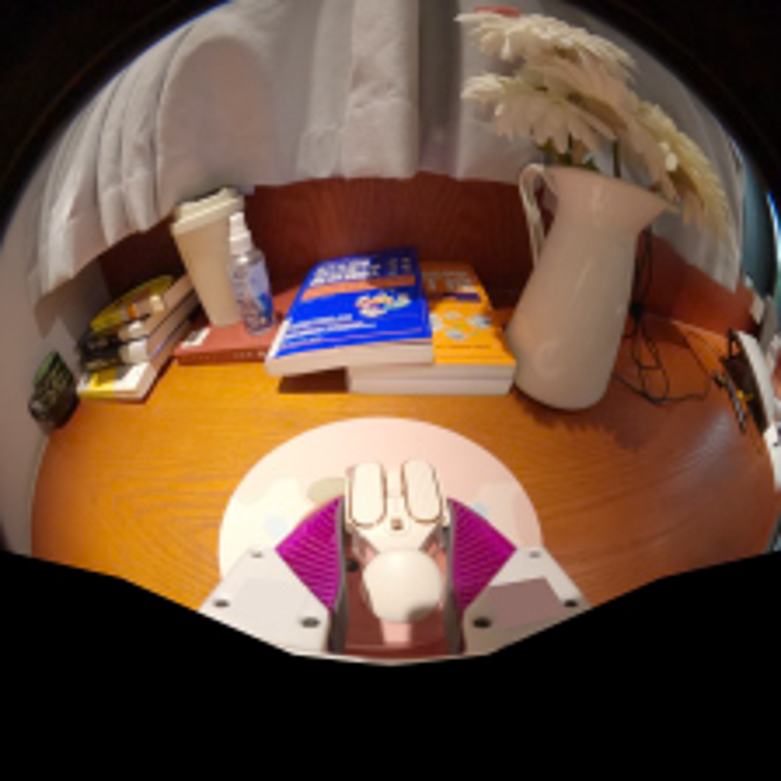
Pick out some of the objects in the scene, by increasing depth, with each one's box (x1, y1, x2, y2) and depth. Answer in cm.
- white ceramic pitcher: [506, 164, 673, 411], 23.3 cm
- white round placemat: [220, 418, 540, 575], 23.8 cm
- white paper cup: [171, 188, 244, 328], 24.6 cm
- stacked book: [349, 261, 516, 394], 28.0 cm
- clear spray bottle: [230, 213, 275, 335], 28.2 cm
- orange book: [422, 261, 516, 377], 29.9 cm
- blue book: [265, 248, 432, 377], 30.4 cm
- red book: [174, 289, 296, 366], 33.0 cm

